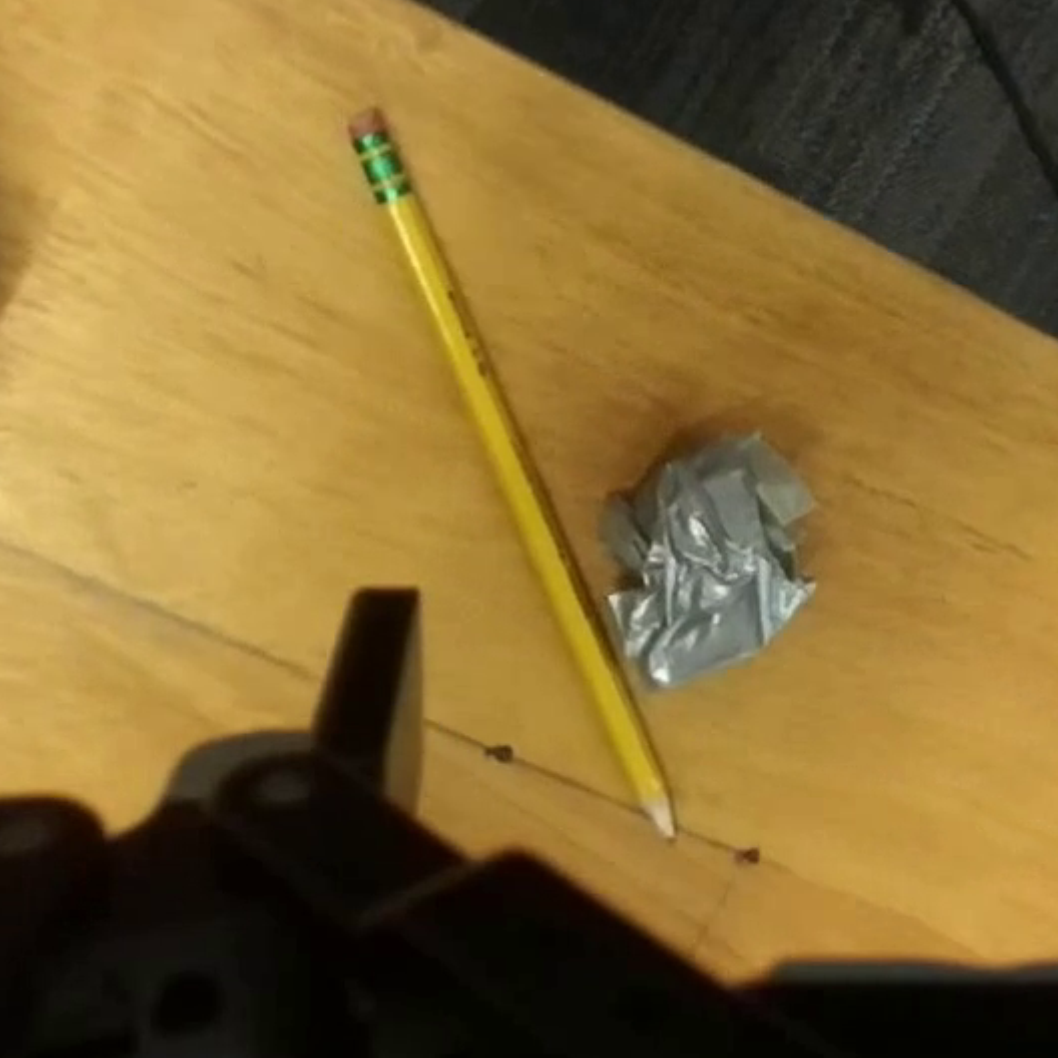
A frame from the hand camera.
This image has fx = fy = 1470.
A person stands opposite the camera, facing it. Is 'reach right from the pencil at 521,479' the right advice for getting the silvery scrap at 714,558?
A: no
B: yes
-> A: no
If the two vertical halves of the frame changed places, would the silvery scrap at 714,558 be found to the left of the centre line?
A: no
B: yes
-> B: yes
